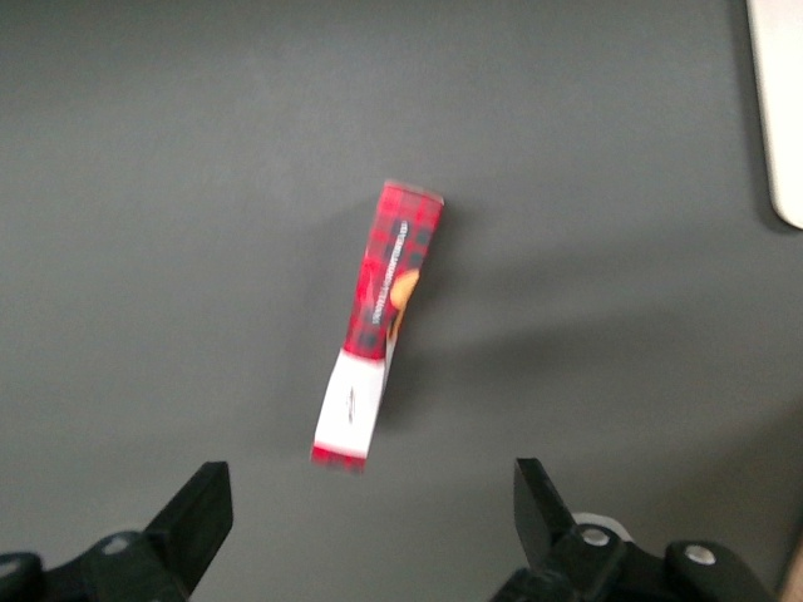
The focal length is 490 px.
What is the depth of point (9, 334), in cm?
44.4
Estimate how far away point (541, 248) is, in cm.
41.6
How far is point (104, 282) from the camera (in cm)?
43.0
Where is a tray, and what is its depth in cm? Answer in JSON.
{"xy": [784, 124], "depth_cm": 38.6}
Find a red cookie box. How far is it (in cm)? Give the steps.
Pixel: (383, 320)
Endpoints: (336, 464), (414, 189)
Span in the image = sqrt((414 - 336)^2 + (464 - 189)^2) = 286 px
Real span: about 21.4 cm
Depth = focal length * real span / span in the image = 490 * 21.4 / 286 = 36.7 cm
